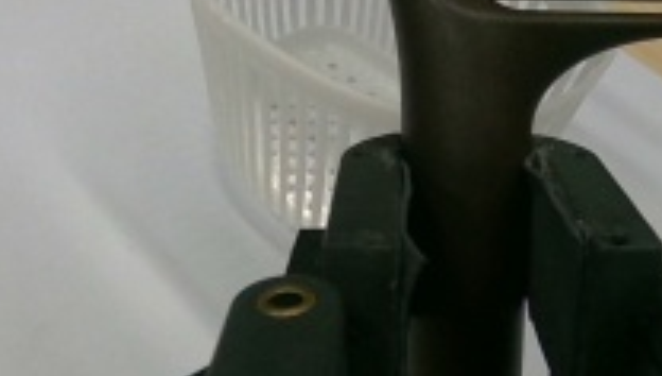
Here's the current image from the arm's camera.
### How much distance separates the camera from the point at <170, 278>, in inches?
9.8 inches

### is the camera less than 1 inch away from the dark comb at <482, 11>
No

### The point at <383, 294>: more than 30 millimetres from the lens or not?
Yes

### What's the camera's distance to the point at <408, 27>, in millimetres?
77 millimetres

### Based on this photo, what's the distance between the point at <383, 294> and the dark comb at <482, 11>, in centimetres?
3.2 centimetres

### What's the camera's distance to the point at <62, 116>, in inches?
11.3 inches

